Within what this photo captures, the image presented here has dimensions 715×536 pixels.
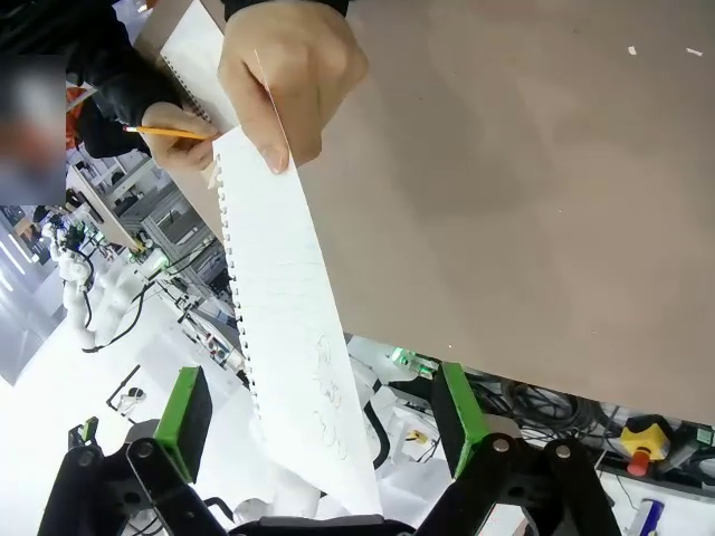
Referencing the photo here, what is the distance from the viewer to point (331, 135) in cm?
36.4

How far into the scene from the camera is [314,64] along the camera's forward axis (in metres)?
0.167

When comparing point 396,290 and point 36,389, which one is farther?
point 36,389

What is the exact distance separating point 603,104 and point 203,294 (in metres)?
2.439

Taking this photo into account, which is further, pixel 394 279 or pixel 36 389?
pixel 36 389

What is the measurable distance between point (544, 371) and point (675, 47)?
37.4 cm

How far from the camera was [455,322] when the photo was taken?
1.561 feet

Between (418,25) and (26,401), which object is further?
(26,401)

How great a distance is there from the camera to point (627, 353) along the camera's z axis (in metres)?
0.319

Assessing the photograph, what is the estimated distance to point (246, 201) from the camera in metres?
0.213

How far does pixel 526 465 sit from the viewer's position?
0.090m

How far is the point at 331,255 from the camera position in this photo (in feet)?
1.775

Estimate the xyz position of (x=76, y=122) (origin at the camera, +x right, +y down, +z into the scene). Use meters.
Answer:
(-1.856, -1.024, 2.074)

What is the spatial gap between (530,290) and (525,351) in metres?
0.105

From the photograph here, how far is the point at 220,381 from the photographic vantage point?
2510 millimetres

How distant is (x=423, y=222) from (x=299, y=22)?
24.2 centimetres

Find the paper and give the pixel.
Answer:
[284,303]

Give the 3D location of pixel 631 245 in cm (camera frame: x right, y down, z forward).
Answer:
(19.4, -2.3, 24.4)
